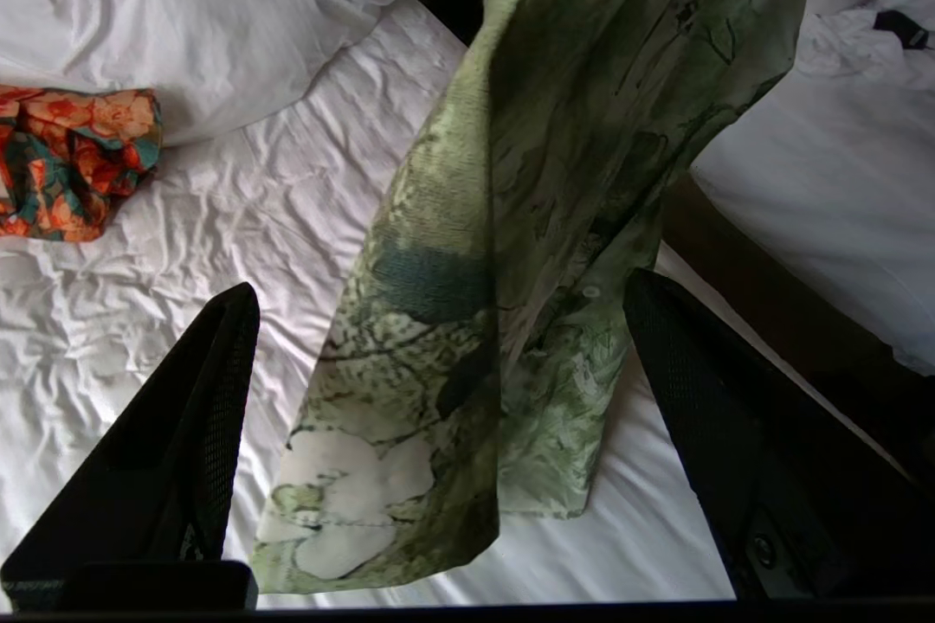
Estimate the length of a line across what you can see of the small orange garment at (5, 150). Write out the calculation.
True span ≈ 21.3 cm
Endpoints: (0, 234), (10, 86)
Span in pixels = √((10 - 0)² + (234 - 86)²) = 148 px
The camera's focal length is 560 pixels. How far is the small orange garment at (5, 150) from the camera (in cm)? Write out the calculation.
Depth = focal length × true span / span in pixels = 560 × 21.3 / 148 = 80.6 cm
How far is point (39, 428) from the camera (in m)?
0.67
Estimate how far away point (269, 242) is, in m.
0.83
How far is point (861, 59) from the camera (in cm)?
104.5
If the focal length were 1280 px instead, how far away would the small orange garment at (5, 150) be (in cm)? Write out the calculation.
Depth = focal length × true span / span in pixels = 1280 × 21.3 / 148 = 184.2 cm
